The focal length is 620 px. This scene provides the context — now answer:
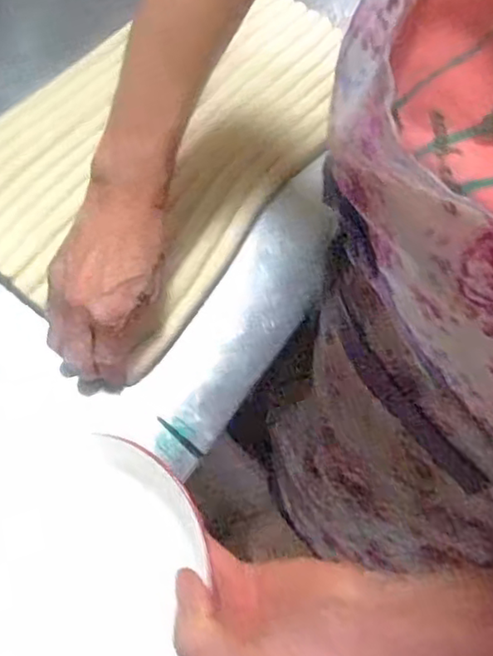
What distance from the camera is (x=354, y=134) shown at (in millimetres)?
228

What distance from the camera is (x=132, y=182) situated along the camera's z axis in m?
0.385

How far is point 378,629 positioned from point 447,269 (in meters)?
0.174

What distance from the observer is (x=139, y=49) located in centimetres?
34.5

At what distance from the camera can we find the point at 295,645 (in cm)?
32.1

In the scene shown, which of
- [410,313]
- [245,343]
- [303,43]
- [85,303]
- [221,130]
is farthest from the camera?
[303,43]

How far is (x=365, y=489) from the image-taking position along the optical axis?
0.511 metres

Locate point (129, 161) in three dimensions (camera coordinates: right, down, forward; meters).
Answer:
(-0.075, -0.108, 0.381)

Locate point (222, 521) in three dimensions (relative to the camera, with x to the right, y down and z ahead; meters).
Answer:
(-0.046, 0.256, 0.977)

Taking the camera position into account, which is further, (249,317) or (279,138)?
(279,138)

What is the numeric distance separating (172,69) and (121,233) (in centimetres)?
10.9

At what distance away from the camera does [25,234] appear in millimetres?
473

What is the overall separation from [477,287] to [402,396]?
19.1 cm

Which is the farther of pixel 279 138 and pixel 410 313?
pixel 279 138

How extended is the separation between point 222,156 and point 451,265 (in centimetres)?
33.6

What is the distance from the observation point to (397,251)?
0.260 meters

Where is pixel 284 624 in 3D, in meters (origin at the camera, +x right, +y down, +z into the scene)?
(0.012, 0.126, 0.329)

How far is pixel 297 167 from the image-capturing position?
553 millimetres

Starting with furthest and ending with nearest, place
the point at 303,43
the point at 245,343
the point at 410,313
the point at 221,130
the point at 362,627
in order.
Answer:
the point at 303,43 → the point at 221,130 → the point at 245,343 → the point at 362,627 → the point at 410,313

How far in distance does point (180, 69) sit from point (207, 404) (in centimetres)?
24.4

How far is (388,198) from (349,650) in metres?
0.197

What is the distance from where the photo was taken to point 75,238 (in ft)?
1.282

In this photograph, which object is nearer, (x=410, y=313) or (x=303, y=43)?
(x=410, y=313)
